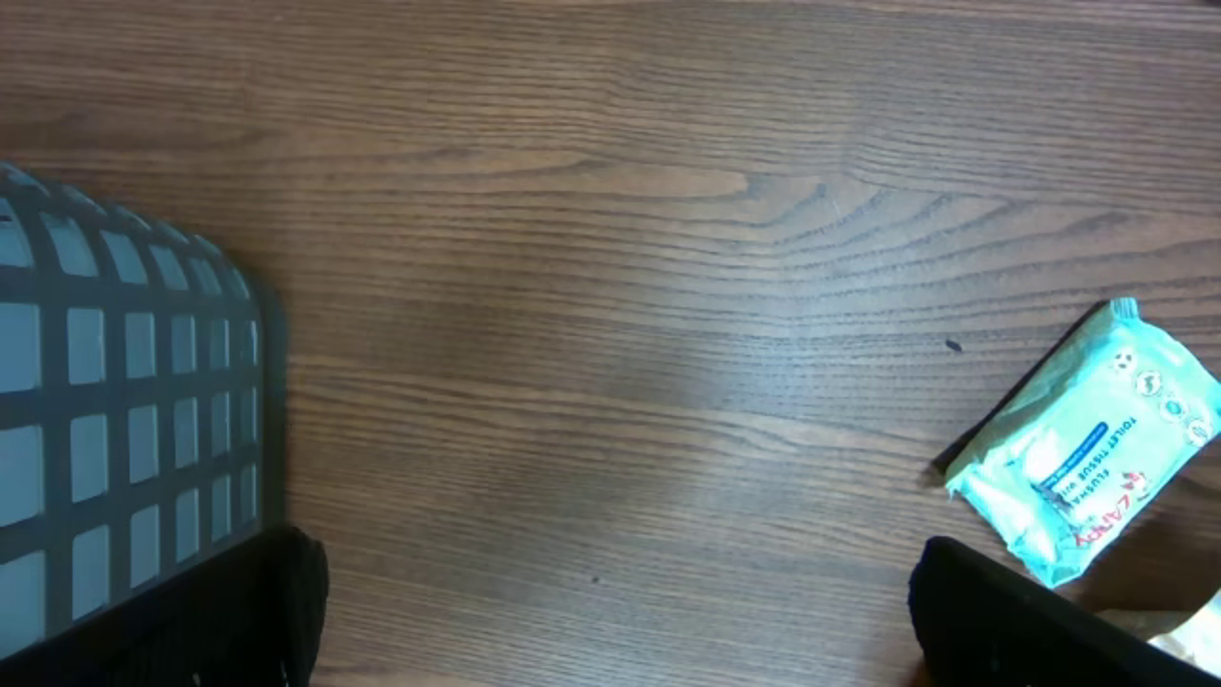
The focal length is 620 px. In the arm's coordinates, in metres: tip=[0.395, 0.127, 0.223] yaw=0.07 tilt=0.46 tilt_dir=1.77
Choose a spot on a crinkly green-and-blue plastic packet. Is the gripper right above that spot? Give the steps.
Crinkly green-and-blue plastic packet: at (1082, 447)
Where the gripper would land: (639, 411)
Gap right in the picture ≈ 0.205 m
Gap up in the picture ≈ -0.011 m
Picture right, in the arm's axes = (cos(yaw), sin(yaw)) = (cos(0.07), sin(0.07)) = (0.998, 0.070)
Picture up, in the arm's axes = (-sin(yaw), cos(yaw)) = (-0.070, 0.998)
Move = gap right × picture right + gap up × picture up = 0.205 × (0.998, 0.070) + (-0.011) × (-0.070, 0.998) = (0.205, 0.003) m
Goal = tip + move = (0.395, 0.127) + (0.205, 0.003) = (0.600, 0.130) m
Distance to move = √(0.205² + 0.003²) = 0.205 m
Lined up (within 0.02 m)? 0.205 ≥ 0.02, so no
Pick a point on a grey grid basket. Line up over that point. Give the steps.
Grey grid basket: at (134, 346)
Where the gripper would land: (639, 411)
Gap right in the picture ≈ -0.168 m
Gap up in the picture ≈ 0.033 m
Picture right, in the arm's axes = (cos(yaw), sin(yaw)) = (cos(0.07), sin(0.07)) = (0.998, 0.070)
Picture up, in the arm's axes = (-sin(yaw), cos(yaw)) = (-0.070, 0.998)
Move = gap right × picture right + gap up × picture up = -0.168 × (0.998, 0.070) + 0.033 × (-0.070, 0.998) = (-0.170, 0.021) m
Goal = tip + move = (0.395, 0.127) + (-0.170, 0.021) = (0.225, 0.148) m
Distance to move = √((-0.170)² + 0.021²) = 0.171 m
Lined up before the move (within 0.02 m)? 0.171 ≥ 0.02, so no
